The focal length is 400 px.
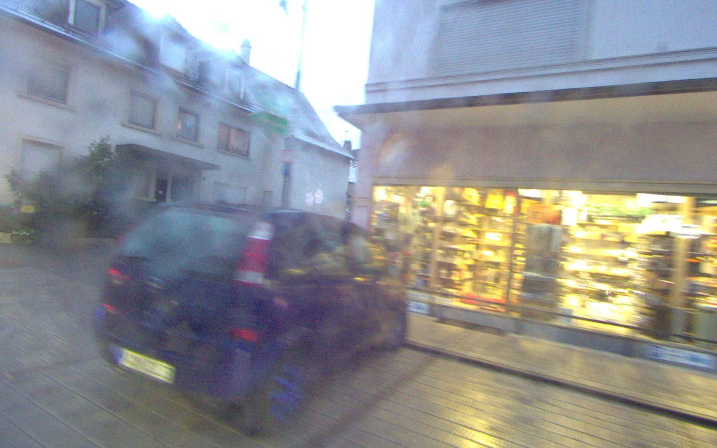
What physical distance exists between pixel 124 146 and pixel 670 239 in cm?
1641

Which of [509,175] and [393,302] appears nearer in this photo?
[393,302]

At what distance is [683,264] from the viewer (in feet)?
20.8

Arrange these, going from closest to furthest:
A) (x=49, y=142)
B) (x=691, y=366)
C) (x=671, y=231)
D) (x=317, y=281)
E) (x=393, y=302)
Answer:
(x=317, y=281) < (x=393, y=302) < (x=691, y=366) < (x=671, y=231) < (x=49, y=142)

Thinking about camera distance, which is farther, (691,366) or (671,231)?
(671,231)

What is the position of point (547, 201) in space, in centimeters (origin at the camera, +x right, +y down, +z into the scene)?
(340, -39, 723)

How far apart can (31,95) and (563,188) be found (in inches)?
606

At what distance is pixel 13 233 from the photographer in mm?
10834

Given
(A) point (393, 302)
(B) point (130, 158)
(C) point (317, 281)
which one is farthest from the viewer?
(B) point (130, 158)

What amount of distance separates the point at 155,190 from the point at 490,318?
46.9ft

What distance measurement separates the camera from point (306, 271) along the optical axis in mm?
3055

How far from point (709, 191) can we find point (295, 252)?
6.27 m

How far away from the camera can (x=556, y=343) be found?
6406 mm

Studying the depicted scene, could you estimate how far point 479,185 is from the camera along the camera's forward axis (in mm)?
7354

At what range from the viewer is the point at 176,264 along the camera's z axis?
9.73 feet

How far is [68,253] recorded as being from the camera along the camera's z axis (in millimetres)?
10234

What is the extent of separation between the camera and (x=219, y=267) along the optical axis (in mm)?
3075

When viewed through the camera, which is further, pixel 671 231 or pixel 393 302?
pixel 671 231

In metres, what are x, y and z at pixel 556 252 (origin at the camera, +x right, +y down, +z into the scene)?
(3.33, 0.47, 6.77)

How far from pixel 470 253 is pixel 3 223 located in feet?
41.5

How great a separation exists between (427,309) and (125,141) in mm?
13499

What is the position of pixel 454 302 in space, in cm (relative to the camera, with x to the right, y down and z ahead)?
(183, 143, 753)

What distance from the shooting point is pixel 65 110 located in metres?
13.4
